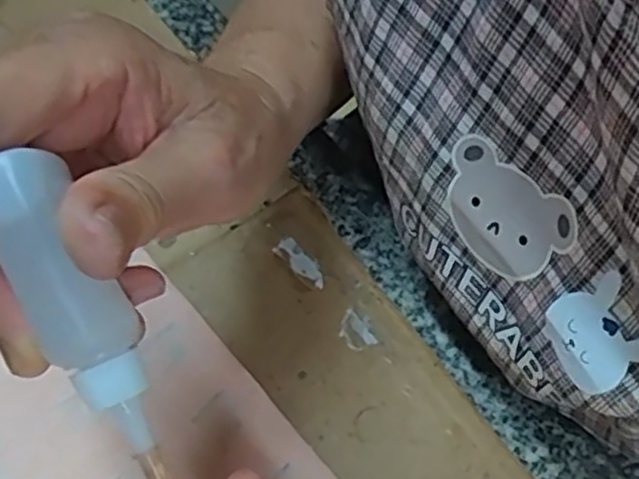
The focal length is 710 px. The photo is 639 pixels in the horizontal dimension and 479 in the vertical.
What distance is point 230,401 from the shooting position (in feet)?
0.964

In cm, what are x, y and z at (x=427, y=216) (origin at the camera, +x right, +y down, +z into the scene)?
(4.0, -0.8, 25.8)

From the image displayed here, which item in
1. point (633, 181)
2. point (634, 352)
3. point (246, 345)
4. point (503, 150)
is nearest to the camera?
point (633, 181)

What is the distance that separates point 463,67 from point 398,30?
2.8 centimetres

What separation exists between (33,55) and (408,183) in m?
0.134

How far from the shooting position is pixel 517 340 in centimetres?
23.8

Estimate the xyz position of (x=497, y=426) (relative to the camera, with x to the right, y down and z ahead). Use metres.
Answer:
(0.075, 0.078, 0.284)

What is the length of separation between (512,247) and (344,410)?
10.5cm

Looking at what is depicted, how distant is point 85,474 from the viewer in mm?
289

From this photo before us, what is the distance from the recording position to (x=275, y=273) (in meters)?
0.328

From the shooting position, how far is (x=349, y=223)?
0.347m

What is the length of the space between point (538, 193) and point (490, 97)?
34 millimetres

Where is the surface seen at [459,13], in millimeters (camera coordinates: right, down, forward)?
(45, -70, 228)

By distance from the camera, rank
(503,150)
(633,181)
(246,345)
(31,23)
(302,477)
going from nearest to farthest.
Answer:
(633,181) < (503,150) < (302,477) < (246,345) < (31,23)

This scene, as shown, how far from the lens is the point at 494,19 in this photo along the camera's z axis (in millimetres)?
215

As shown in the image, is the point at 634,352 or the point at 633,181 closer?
the point at 633,181

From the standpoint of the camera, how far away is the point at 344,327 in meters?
0.308

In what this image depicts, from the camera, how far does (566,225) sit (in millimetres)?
212

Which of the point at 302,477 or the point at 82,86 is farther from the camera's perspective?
the point at 302,477

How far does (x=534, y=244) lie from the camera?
0.223 meters

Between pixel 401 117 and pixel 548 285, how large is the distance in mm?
80
